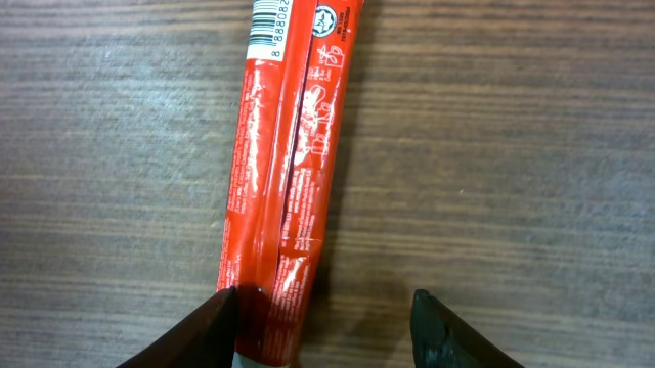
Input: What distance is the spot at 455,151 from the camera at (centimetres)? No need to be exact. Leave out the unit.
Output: 10
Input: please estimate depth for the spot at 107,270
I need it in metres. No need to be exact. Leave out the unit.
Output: 0.11
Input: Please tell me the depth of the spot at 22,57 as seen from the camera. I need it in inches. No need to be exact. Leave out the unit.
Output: 4
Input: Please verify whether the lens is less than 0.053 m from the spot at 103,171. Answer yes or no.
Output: no
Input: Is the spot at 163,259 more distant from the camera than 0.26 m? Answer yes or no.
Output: no
